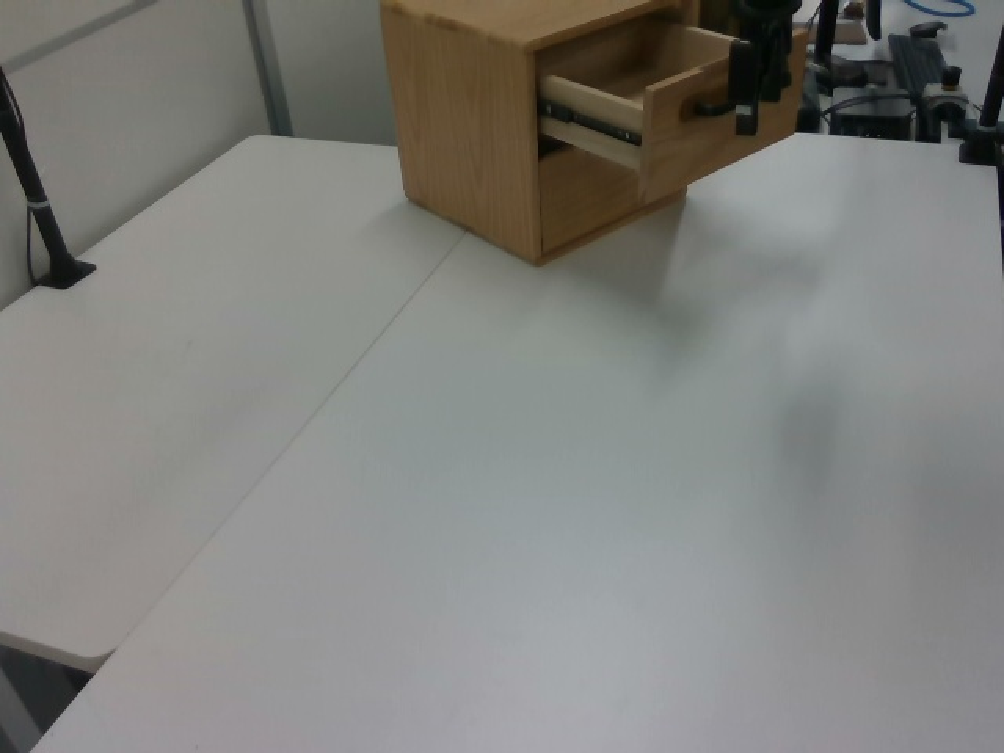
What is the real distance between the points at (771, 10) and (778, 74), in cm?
12.2
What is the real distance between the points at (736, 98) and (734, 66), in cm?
3.1
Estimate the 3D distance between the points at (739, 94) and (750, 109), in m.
0.03
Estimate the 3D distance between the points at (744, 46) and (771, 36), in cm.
5.4
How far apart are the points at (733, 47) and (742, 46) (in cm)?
0.9
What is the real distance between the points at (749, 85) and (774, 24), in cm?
8.2
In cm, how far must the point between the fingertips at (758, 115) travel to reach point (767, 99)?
4.3
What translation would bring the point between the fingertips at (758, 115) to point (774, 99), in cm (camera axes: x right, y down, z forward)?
2.5, -2.5, 2.6
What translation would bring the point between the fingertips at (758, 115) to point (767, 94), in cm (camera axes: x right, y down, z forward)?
1.8, -3.0, 2.6
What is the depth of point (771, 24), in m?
0.98
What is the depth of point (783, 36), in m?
1.00
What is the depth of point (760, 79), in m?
0.98
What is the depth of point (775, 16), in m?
0.95
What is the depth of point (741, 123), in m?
1.01
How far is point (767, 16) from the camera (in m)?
0.95
